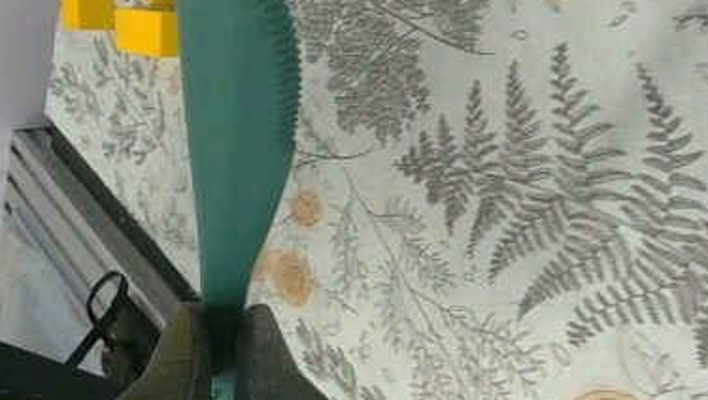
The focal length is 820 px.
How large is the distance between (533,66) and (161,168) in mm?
264

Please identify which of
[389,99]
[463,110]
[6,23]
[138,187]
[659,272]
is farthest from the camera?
[6,23]

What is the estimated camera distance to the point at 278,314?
0.425m

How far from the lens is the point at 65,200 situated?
59.7cm

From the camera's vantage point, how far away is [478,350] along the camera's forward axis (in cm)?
33.5

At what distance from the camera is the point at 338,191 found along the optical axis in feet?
1.253

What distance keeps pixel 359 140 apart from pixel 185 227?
158 millimetres

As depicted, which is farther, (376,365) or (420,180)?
(376,365)

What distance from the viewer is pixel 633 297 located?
0.943 feet

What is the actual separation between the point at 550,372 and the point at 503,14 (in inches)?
5.22

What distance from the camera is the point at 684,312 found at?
0.276 metres

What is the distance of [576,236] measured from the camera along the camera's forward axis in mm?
299

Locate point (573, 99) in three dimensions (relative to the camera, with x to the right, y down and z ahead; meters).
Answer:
(0.074, -0.034, 0.295)

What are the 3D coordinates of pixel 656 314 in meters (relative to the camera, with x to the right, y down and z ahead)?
(0.097, 0.038, 0.282)

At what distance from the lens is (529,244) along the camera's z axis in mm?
314

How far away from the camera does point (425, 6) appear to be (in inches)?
13.16

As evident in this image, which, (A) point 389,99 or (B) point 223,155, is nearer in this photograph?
(B) point 223,155

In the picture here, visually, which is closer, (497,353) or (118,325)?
(497,353)

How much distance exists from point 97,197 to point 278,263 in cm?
20.5

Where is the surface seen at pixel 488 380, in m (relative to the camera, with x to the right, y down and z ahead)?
(0.052, 0.072, 0.334)

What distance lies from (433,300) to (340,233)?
0.060 meters

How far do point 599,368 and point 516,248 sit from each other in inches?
2.03

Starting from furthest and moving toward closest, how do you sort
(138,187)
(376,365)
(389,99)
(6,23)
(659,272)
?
1. (6,23)
2. (138,187)
3. (376,365)
4. (389,99)
5. (659,272)
